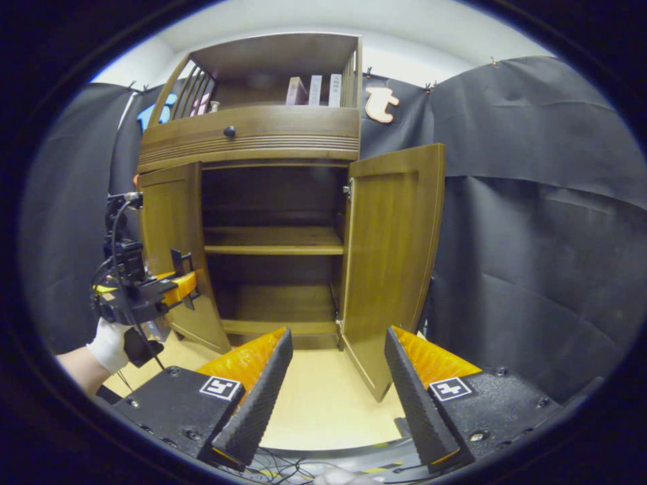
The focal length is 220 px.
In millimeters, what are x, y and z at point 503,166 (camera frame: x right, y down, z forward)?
(669, -340, 551)

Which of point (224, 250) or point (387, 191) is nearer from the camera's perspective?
point (387, 191)

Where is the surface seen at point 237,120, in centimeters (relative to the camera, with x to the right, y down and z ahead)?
(-19.8, -31.1, 38.2)

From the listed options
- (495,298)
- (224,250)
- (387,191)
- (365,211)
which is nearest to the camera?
(387,191)

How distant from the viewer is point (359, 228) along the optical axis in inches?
16.31

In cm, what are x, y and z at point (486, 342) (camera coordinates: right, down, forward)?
(68.1, 47.9, 61.6)

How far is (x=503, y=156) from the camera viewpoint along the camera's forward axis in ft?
1.772

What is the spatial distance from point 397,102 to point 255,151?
3.250 ft

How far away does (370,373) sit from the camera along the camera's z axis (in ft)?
1.246

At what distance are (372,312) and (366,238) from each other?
0.155 m

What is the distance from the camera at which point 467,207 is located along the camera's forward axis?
79.7cm

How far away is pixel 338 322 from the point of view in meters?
0.564

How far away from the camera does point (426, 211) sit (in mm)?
210

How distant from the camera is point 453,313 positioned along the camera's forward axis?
88.2 centimetres

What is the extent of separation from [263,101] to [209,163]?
1.816 feet

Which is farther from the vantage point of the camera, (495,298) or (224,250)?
(495,298)

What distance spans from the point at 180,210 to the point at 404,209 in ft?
1.098

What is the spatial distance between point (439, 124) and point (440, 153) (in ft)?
3.616

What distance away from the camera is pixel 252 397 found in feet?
0.214

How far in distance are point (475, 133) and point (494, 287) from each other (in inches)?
30.09

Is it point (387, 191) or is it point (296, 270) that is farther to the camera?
point (296, 270)

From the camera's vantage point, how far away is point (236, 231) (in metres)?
0.664

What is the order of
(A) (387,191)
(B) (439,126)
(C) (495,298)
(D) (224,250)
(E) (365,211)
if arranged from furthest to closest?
(B) (439,126) > (C) (495,298) > (D) (224,250) > (E) (365,211) > (A) (387,191)
